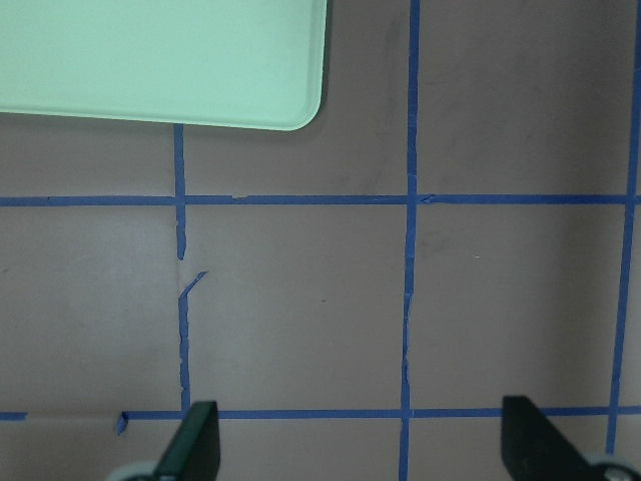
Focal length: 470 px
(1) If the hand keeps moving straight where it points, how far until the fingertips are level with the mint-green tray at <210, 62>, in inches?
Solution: Around 12.6 in.
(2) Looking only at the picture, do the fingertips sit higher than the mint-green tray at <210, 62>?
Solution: No.
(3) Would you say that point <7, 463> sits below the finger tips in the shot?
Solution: Yes.
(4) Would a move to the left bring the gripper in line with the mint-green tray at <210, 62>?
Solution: Yes.
